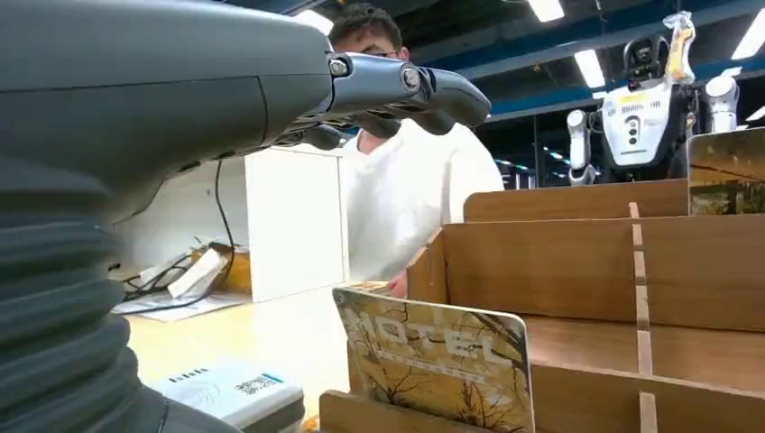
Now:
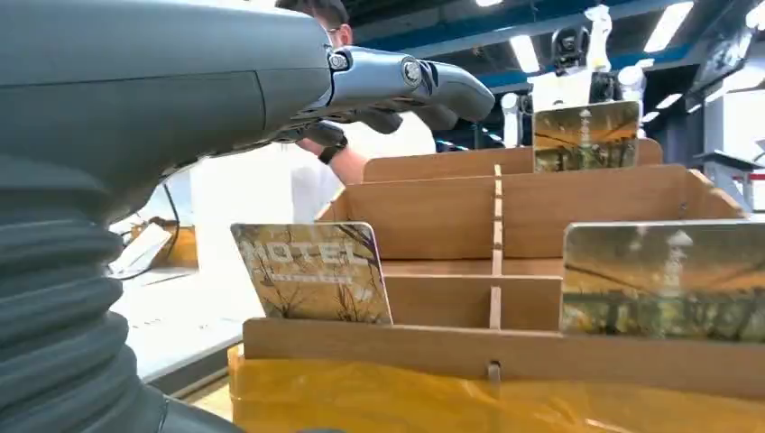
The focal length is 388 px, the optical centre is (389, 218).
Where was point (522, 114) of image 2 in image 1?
[590, 131]
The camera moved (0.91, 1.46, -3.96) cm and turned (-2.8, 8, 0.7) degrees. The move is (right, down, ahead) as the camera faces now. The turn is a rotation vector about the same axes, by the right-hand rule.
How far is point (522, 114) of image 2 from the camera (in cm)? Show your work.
Same point in image 1: (590, 131)
Lens distortion: small
With the camera's turn undone = (590, 131) rotated by (2.8, -8, -0.7) degrees = (526, 115)
Disparity in x = 526 - 522 = 4 px, too small to triangulate
Estimated depth ≈ 159.6 cm
